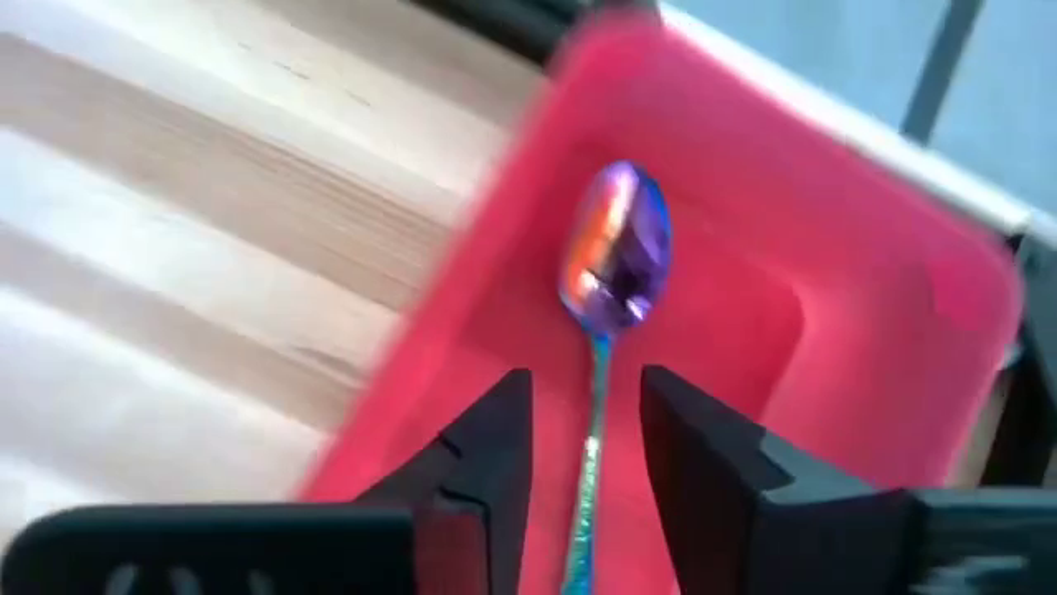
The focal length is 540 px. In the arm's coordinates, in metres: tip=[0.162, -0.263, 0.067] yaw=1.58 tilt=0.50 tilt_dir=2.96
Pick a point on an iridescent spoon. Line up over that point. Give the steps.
Iridescent spoon: pixel (611, 283)
Going straight down, the gripper lands at: (547, 381)
Gap right in the picture ≈ 0.016 m
Gap up in the picture ≈ 0.030 m
Picture right, in the arm's axes = (cos(yaw), sin(yaw)) = (cos(1.58), sin(1.58)) = (-0.009, 1.000)
Picture up, in the arm's axes = (-sin(yaw), cos(yaw)) = (-1.000, -0.009)
Move = gap right × picture right + gap up × picture up = 0.016 × (-0.009, 1.000) + 0.030 × (-1.000, -0.009) = (-0.030, 0.016) m
Goal = tip + move = (0.162, -0.263) + (-0.030, 0.016) = (0.132, -0.247) m
Length of the move = √((-0.030)² + 0.016²) = 0.034 m
Lined up to begin with (within 0.02 m)? 0.034 ≥ 0.02, so no
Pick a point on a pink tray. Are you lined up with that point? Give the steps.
Pink tray: pixel (859, 314)
Going straight down, the gripper lands at: (547, 381)
Gap right in the picture ≈ 0.105 m
Gap up in the picture ≈ 0.023 m
Picture right, in the arm's axes = (cos(yaw), sin(yaw)) = (cos(1.58), sin(1.58)) = (-0.009, 1.000)
Picture up, in the arm's axes = (-sin(yaw), cos(yaw)) = (-1.000, -0.009)
Move = gap right × picture right + gap up × picture up = 0.105 × (-0.009, 1.000) + 0.023 × (-1.000, -0.009) = (-0.024, 0.105) m
Goal = tip + move = (0.162, -0.263) + (-0.024, 0.105) = (0.138, -0.158) m
Length of the move = √((-0.024)² + 0.105²) = 0.108 m
Lined up (within 0.02 m)? 0.108 ≥ 0.02, so no
